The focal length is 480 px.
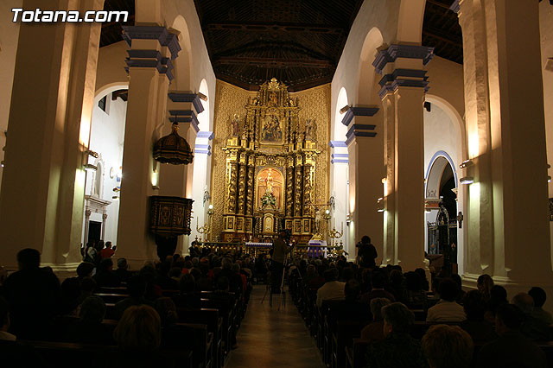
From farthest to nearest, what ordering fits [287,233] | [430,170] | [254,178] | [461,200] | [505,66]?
[254,178]
[430,170]
[461,200]
[287,233]
[505,66]

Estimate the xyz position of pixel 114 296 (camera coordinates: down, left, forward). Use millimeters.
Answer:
(1173, 1686, 4961)

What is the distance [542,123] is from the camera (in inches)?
222

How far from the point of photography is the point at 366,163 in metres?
12.8

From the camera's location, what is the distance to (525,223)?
18.0ft

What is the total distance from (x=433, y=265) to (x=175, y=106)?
26.0 ft

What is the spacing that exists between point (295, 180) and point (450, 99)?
8.54 meters

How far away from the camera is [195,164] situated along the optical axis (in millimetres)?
18062

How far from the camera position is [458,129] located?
48.2ft

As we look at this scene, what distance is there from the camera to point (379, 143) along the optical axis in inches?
508

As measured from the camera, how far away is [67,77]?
6.26 metres

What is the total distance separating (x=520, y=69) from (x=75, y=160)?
5.75 metres

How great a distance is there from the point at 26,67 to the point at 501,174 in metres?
5.95

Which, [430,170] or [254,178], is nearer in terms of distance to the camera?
[430,170]

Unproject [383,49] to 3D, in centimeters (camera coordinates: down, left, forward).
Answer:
(-281, -223, 996)

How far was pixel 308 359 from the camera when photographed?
18.3 feet

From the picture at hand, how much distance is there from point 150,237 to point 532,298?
676 centimetres

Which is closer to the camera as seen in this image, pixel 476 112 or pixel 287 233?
pixel 476 112

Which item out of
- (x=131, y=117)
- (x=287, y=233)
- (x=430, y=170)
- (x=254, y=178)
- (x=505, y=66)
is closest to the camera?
(x=505, y=66)

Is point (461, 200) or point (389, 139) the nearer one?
point (389, 139)

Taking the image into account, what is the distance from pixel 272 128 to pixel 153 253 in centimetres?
1387

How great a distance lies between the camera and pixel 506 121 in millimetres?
5648

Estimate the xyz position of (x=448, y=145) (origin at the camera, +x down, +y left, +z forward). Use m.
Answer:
(-1.35, -6.04, 16.80)
